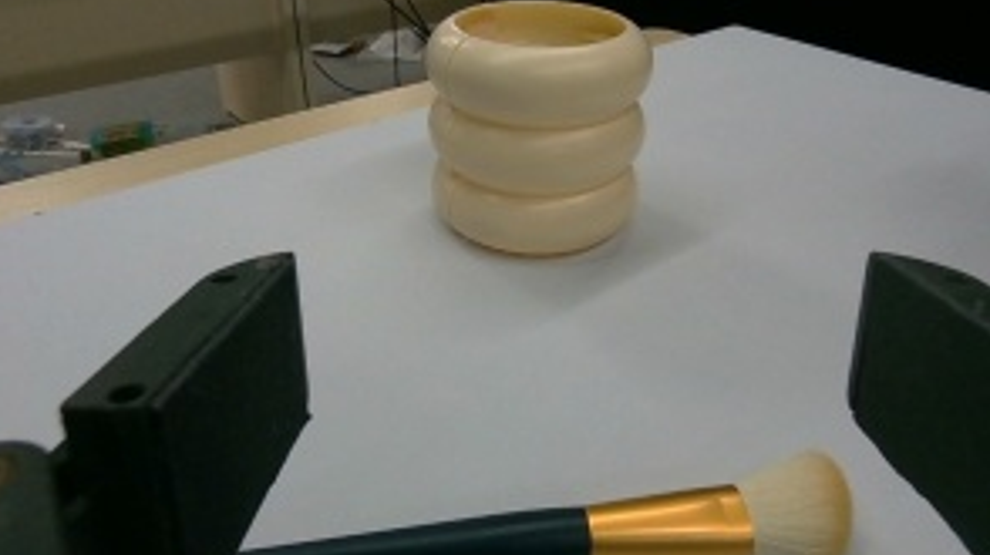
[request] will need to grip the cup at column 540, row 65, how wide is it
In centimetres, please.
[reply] I'd say 9.7 centimetres.
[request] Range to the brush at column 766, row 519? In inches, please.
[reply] I'd say 7.9 inches.
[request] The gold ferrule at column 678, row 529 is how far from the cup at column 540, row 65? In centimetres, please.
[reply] 18.2 centimetres or so.
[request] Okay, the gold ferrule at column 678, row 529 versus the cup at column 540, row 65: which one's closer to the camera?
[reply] The gold ferrule.
